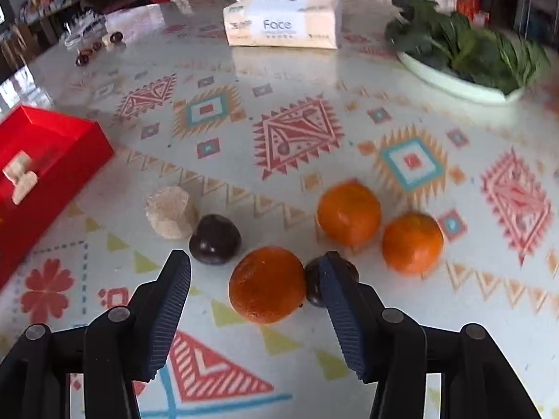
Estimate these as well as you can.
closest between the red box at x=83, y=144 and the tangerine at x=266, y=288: the tangerine
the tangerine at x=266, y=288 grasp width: 33 millimetres
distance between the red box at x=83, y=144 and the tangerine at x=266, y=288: 189 millimetres
